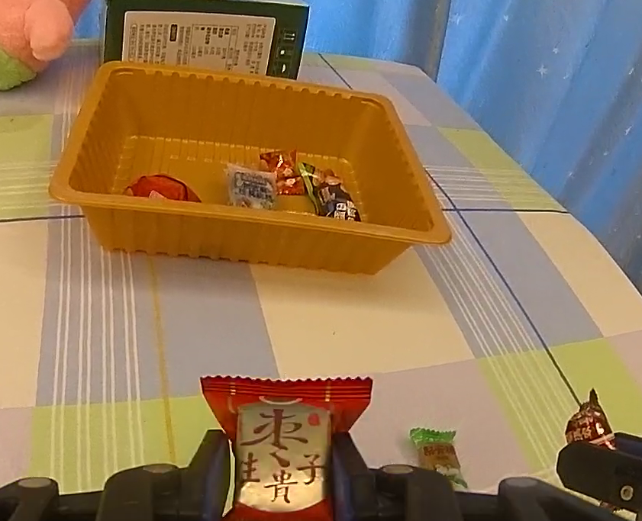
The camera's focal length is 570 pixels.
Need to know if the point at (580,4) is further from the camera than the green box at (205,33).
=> Yes
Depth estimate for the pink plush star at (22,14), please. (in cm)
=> The distance from the camera to the pink plush star at (22,14) is 49.3 centimeters.
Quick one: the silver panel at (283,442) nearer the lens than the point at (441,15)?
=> Yes
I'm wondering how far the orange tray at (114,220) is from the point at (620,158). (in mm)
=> Measured in 3D, the distance from the point at (620,158) to the orange tray at (114,220) is 1044 millimeters.
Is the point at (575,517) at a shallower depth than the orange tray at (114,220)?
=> Yes
